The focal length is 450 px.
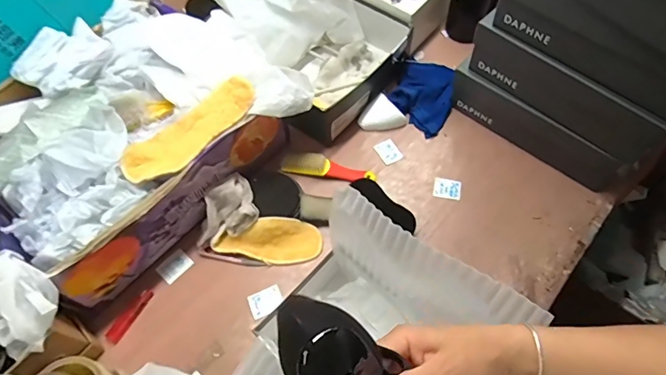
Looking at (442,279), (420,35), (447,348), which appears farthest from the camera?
(420,35)

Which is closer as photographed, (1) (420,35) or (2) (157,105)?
(2) (157,105)

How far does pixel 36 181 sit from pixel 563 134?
74.2 cm

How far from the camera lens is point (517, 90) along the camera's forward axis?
689 mm

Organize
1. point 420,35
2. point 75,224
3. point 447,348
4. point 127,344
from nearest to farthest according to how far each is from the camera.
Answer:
point 447,348, point 75,224, point 127,344, point 420,35

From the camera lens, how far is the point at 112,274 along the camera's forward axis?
631mm

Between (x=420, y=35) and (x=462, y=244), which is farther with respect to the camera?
(x=420, y=35)

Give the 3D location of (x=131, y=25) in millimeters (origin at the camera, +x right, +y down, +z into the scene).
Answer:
(-315, -255, 741)

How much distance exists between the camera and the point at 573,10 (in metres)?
0.54

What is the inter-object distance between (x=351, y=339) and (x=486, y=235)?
1.496 ft

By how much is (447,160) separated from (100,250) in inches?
20.69

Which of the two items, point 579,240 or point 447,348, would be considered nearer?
point 447,348

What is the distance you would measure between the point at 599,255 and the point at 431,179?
1.822 ft

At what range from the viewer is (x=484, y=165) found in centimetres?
74.4

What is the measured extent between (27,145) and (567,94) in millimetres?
757

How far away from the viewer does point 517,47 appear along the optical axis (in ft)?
2.09

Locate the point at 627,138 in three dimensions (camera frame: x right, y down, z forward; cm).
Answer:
(41.6, -6.9, 59.8)

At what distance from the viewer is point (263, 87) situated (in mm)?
658

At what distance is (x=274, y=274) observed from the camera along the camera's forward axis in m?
0.68

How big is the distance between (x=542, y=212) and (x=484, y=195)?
9.4 centimetres

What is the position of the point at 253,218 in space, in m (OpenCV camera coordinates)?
(-0.115, 0.046, 0.679)

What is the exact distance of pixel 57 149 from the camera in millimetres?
609

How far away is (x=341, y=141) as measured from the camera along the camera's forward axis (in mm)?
791
